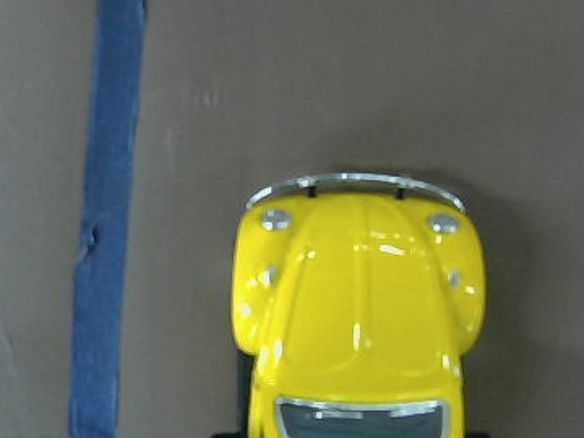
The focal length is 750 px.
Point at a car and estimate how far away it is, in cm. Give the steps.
Location: (357, 266)
Opposite edges: (247, 383), (461, 383)
Size in the image = 461 - 247 = 214 px
Actual size ≈ 3.9 cm
Distance from the camera = focal length * actual size / size in the image = 750 * 3.9 / 214 = 13.7 cm
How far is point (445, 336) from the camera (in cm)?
13.6
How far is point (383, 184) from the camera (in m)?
0.161
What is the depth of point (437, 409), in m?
0.132
